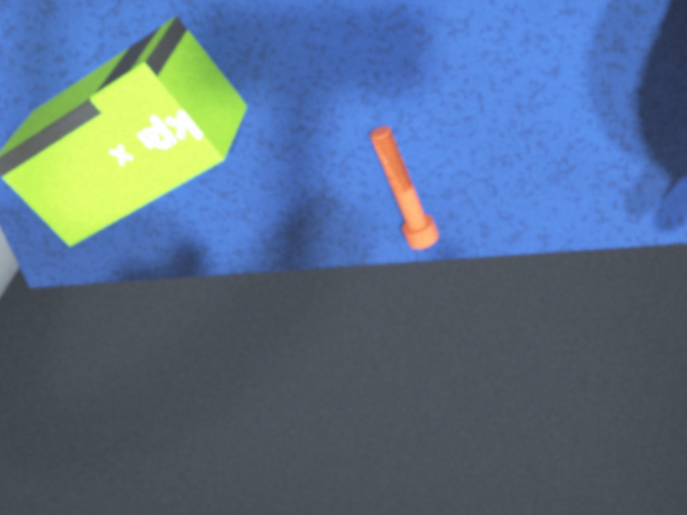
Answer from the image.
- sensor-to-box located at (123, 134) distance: 298 millimetres
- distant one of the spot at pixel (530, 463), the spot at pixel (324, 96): the spot at pixel (530, 463)
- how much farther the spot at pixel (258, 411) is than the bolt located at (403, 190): 1044 millimetres
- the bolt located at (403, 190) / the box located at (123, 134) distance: 103 millimetres
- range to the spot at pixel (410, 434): 1369 millimetres
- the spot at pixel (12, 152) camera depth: 307 millimetres
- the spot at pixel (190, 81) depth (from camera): 302 millimetres
